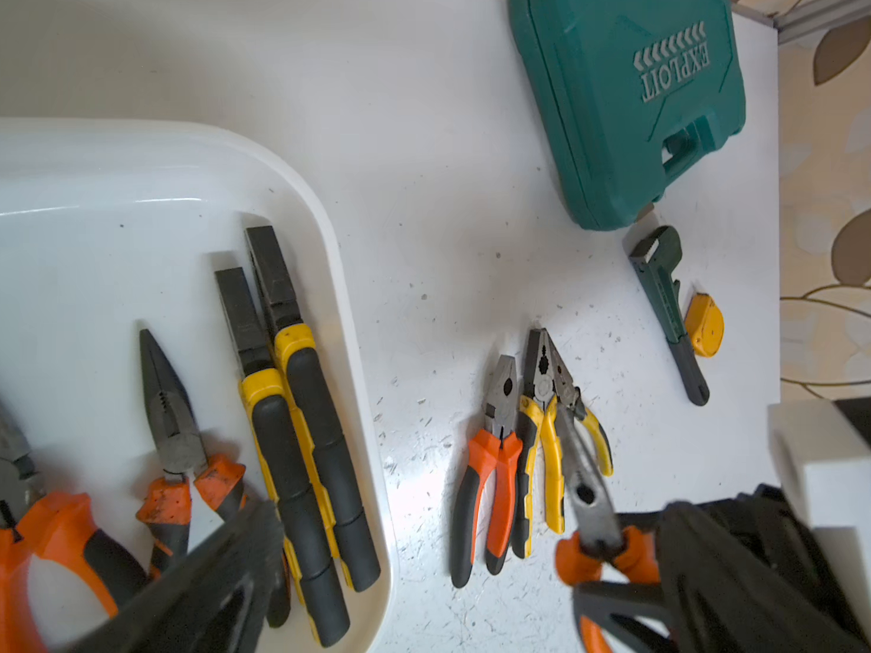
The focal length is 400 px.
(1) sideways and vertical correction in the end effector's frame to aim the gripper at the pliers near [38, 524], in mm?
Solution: 171 mm to the left and 57 mm down
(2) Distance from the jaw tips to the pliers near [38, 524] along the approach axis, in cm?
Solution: 3.9 cm
